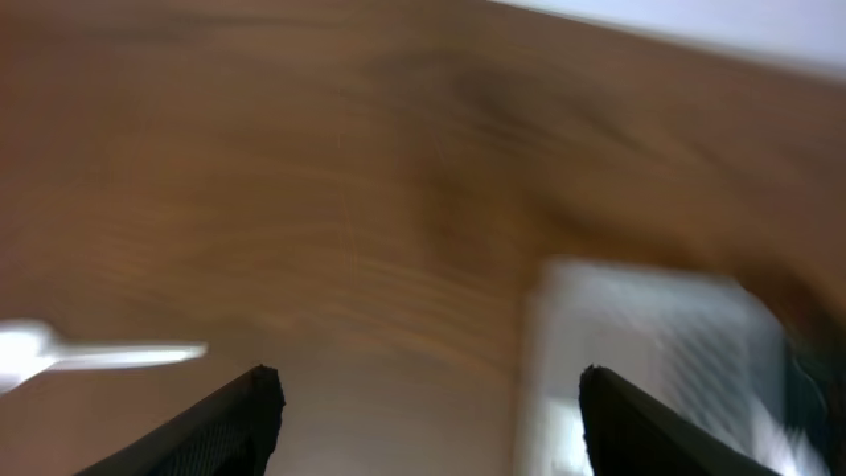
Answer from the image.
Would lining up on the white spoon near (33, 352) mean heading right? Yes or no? no
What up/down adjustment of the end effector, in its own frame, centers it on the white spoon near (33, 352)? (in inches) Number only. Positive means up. -5.7
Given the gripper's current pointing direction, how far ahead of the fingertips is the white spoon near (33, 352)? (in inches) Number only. 7.0
